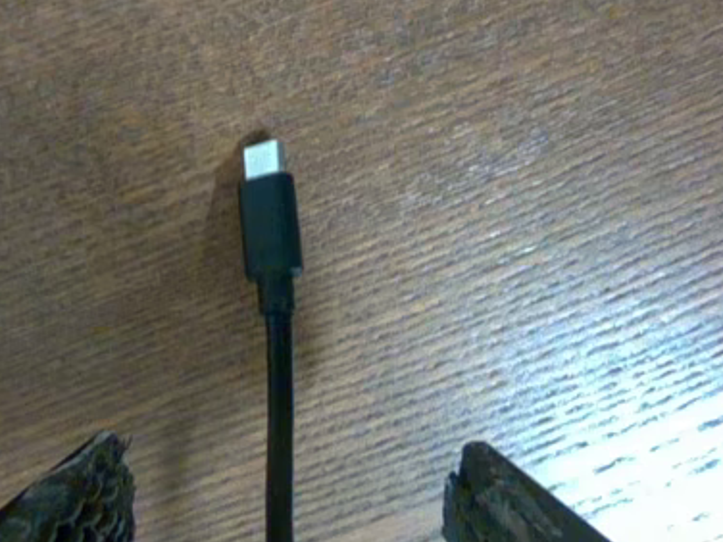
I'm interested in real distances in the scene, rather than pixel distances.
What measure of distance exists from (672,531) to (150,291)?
125mm

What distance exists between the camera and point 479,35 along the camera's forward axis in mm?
128

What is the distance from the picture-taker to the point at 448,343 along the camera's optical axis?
0.135m

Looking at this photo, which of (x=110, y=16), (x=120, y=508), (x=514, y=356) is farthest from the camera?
(x=514, y=356)

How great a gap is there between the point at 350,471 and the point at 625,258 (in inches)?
2.90

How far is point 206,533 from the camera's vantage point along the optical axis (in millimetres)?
132

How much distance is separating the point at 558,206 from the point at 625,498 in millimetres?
66

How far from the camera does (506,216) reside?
0.133 metres

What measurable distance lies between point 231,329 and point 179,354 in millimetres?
12

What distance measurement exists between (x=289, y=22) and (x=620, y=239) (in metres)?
0.082

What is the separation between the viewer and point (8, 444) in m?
0.124

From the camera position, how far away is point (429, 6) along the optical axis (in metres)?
0.125

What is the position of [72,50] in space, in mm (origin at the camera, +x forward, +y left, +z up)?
(116, 57, 44)

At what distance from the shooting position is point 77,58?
116 millimetres

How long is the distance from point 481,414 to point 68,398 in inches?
3.42

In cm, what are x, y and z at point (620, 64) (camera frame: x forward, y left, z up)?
(13.2, -5.3, 4.3)

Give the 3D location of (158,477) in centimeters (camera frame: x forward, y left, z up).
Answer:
(12.9, 4.3, -4.3)

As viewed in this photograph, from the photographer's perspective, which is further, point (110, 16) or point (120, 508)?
point (110, 16)

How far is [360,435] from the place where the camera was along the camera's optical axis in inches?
5.29

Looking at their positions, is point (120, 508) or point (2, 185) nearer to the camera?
point (120, 508)

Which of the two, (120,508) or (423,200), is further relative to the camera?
(423,200)

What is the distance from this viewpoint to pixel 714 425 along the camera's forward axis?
0.145m

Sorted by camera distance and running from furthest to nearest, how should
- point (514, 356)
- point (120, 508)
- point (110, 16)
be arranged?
point (514, 356), point (110, 16), point (120, 508)
